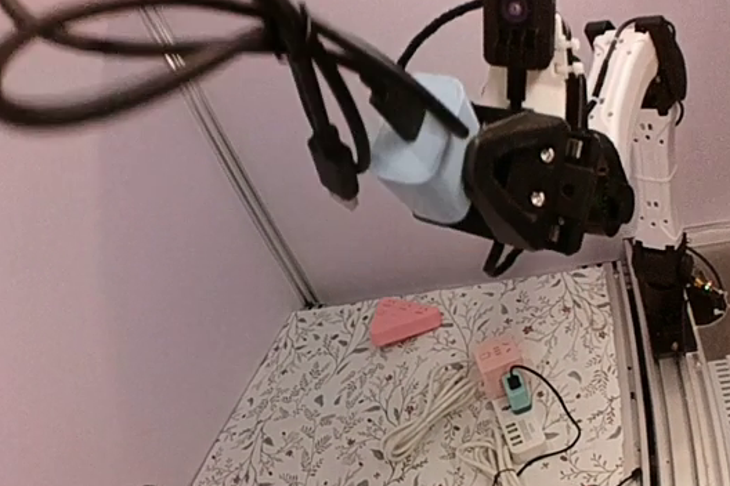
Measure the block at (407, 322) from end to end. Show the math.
True span ≈ 13.2 cm
Opposite edges: (371, 322), (441, 322)
Span in the image = 441 - 371 = 70 px
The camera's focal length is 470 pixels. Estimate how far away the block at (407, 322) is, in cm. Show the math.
Depth = focal length × true span / span in the image = 470 × 13.2 / 70 = 88.6 cm
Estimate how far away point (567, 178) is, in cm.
21.4
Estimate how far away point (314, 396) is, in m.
0.840
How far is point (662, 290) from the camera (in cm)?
59.6
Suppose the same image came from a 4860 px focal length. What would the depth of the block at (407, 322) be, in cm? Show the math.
Depth = focal length × true span / span in the image = 4860 × 13.2 / 70 = 916.5 cm
